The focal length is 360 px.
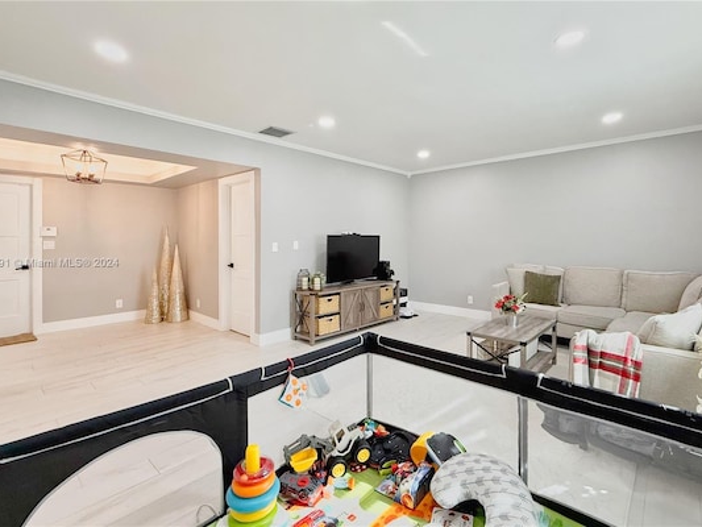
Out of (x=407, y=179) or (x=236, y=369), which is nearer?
(x=236, y=369)

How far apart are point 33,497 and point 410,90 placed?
10.6 feet

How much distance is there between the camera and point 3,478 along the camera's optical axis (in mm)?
757

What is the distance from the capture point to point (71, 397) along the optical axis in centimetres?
317

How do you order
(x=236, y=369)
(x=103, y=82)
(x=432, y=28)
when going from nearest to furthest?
(x=432, y=28)
(x=103, y=82)
(x=236, y=369)

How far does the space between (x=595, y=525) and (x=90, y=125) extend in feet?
13.9

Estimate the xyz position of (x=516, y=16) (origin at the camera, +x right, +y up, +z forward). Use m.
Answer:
(0.98, 1.44, 2.06)

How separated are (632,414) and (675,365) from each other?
159 centimetres

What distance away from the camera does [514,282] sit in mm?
5017

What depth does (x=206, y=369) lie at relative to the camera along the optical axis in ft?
12.4

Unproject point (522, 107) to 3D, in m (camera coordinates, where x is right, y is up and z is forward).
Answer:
(1.67, 1.52, 3.42)

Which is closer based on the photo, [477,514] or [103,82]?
[477,514]

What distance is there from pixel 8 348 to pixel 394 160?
219 inches

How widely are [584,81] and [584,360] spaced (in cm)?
223

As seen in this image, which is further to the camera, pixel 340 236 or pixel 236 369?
pixel 340 236

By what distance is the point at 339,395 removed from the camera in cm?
133

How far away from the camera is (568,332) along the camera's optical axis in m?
4.03

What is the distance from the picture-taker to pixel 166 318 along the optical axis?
19.8 ft

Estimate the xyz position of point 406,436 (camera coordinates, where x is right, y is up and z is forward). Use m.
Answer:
(0.21, -0.64, 1.33)

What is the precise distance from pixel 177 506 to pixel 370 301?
371 cm

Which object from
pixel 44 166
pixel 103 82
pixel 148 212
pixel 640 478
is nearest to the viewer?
pixel 640 478

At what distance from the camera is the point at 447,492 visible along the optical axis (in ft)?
3.15

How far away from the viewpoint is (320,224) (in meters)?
5.25
